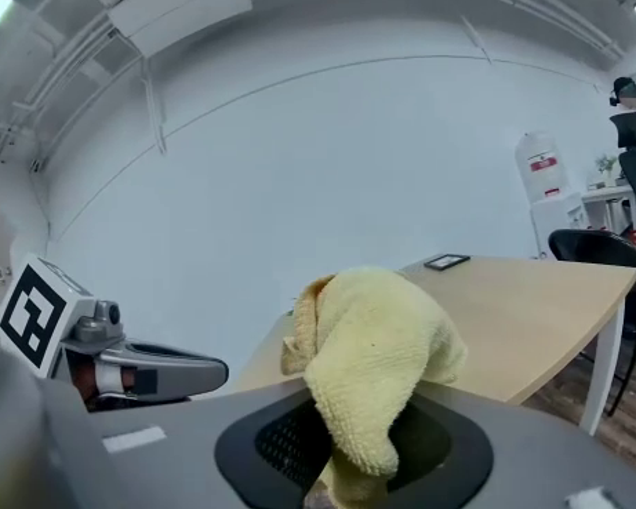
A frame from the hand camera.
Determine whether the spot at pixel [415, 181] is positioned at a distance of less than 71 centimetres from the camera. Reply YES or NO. NO
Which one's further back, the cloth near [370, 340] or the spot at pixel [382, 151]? The spot at pixel [382, 151]
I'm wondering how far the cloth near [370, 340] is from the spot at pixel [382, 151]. Approx. 134 centimetres
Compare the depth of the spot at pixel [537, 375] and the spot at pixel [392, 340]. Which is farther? The spot at pixel [537, 375]
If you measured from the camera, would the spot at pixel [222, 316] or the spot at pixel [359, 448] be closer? The spot at pixel [359, 448]
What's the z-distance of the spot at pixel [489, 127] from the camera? Approx. 111 centimetres
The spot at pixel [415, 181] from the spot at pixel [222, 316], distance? Approx. 143 centimetres
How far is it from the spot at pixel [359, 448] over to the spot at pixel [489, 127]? Approx. 192 centimetres
